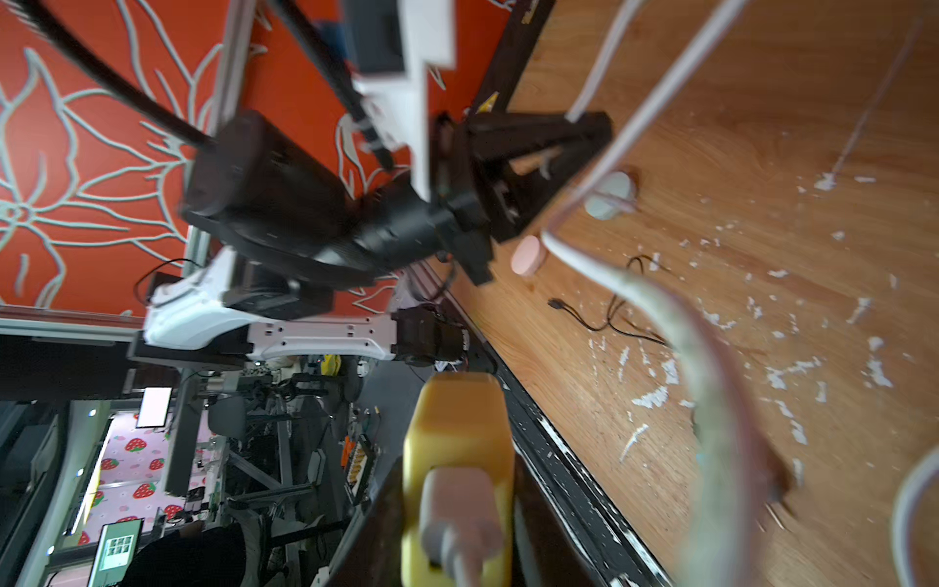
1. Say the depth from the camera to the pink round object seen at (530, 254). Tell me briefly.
Roughly 490 mm from the viewpoint.
